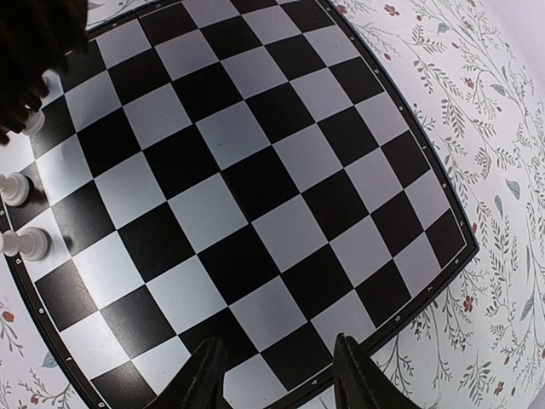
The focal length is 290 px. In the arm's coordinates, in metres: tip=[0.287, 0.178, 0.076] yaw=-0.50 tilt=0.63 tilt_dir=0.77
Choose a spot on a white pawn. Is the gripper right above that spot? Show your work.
White pawn: at (32, 243)
Spot straight below the gripper: (256, 318)
Offset right in the picture ~ -0.120 m
Offset up in the picture ~ 0.037 m
Picture right, in the arm's axes = (cos(yaw), sin(yaw)) = (cos(-0.50), sin(-0.50)) = (0.878, -0.479)
Picture up, in the arm's axes = (-sin(yaw), cos(yaw)) = (0.479, 0.878)
Move = offset right * picture right + offset up * picture up = -0.120 * (0.878, -0.479) + 0.037 * (0.479, 0.878) = (-0.088, 0.090) m
Target = tip + move = (0.287, 0.178) + (-0.088, 0.090) = (0.199, 0.268) m
Distance to move = sqrt((-0.088)**2 + 0.090**2) = 0.126 m
Lined up (within 0.02 m)? 0.126 >= 0.02, so no
